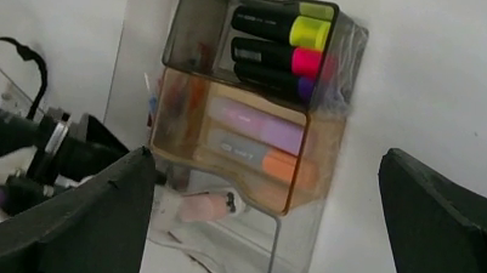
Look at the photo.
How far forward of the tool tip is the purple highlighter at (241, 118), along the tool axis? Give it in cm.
18.5
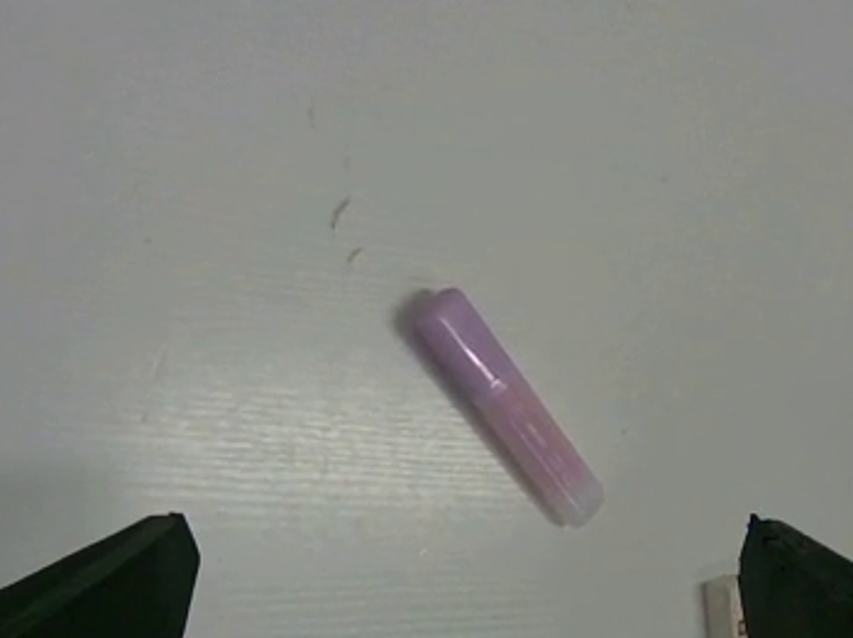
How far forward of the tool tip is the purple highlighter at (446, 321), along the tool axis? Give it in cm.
18.8
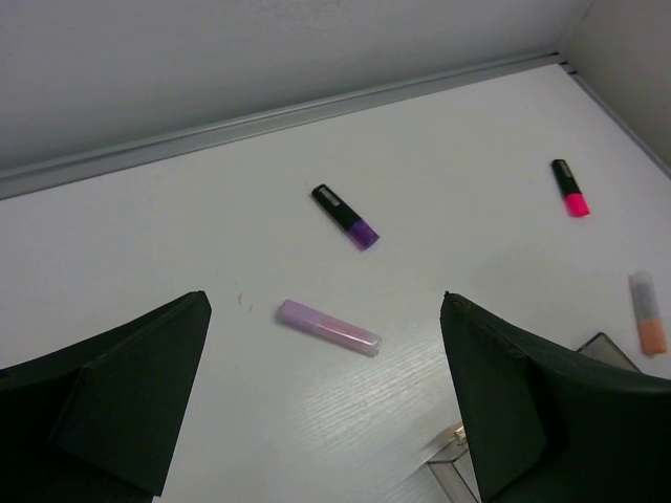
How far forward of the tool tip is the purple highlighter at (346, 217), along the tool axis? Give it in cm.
28.9
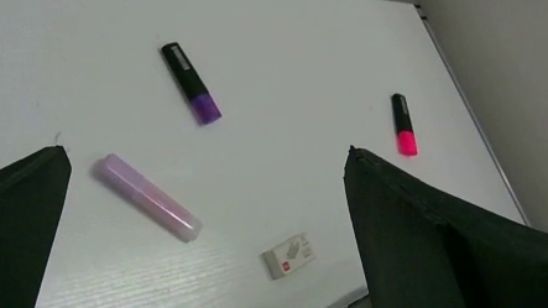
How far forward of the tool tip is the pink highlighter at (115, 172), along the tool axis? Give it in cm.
16.1
